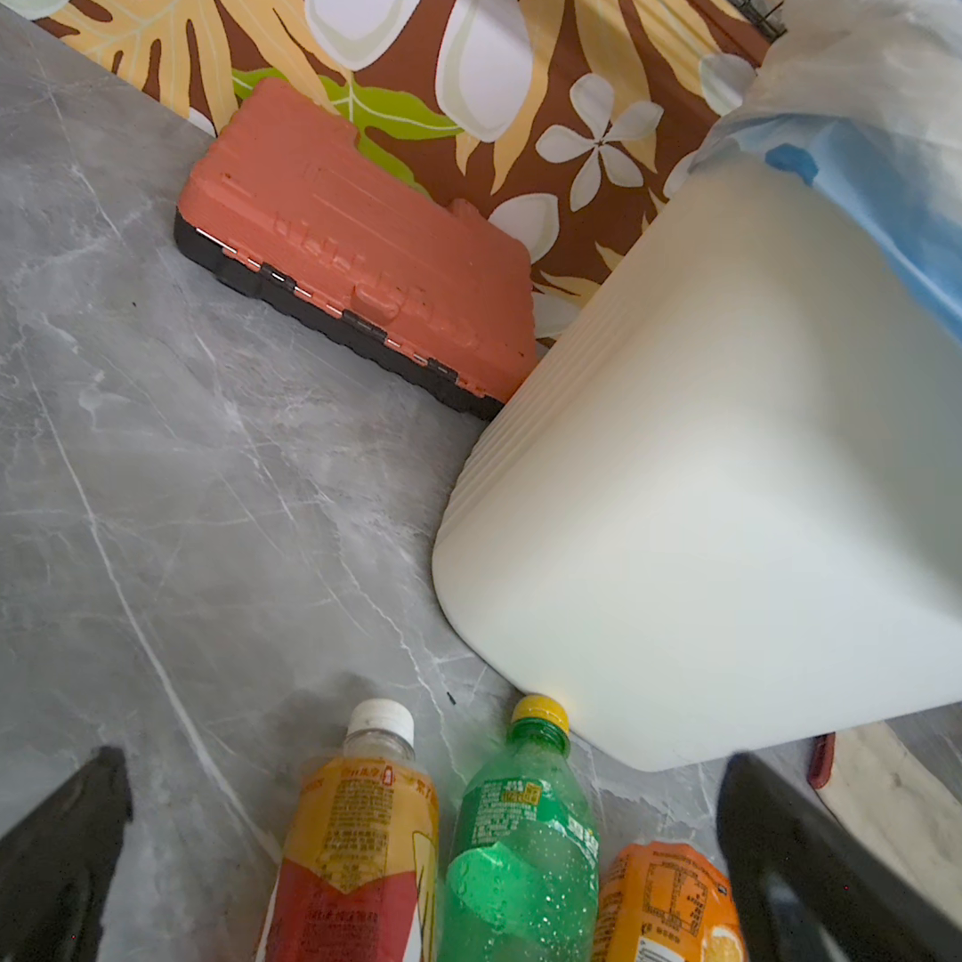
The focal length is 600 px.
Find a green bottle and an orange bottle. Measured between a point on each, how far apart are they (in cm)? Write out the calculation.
Green bottle: at (526, 847), depth ≈ 24.0 cm
Orange bottle: at (668, 936), depth ≈ 25.0 cm
Gap across the image ≈ 7.4 cm
Depth gap = 25.0 − 24.0 = 1.0 cm
Total distance = √(gap across the image² + depth gap²) = √(7.4² + 1.0²) = 7.5 cm
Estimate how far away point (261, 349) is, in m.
0.386
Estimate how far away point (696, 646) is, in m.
0.264
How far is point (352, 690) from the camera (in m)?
0.294
